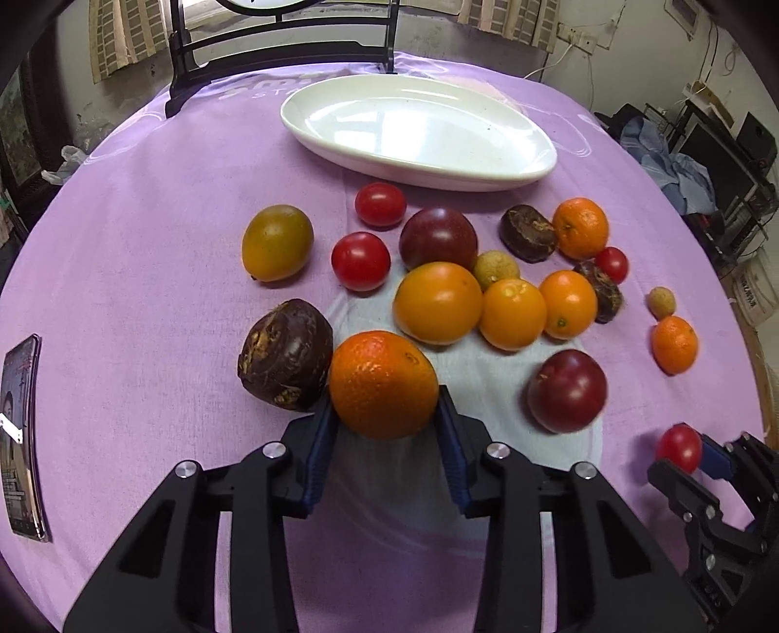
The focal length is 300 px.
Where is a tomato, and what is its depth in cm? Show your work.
Position in the image: (361, 255)
Edge pixels: (348, 234), (375, 288)
Size in the image = √((375 - 348)² + (288 - 234)²) = 60 px
Physical size ≈ 3.0 cm
Distance = focal length × physical size / size in the image = 300 × 3.0 / 60 = 15.0 cm
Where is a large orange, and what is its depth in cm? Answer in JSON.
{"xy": [382, 381], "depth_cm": 9.8}
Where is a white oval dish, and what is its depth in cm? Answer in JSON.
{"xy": [412, 130], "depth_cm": 24.5}
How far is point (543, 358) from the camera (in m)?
0.147
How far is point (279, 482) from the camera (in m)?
0.069
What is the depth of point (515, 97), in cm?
35.2
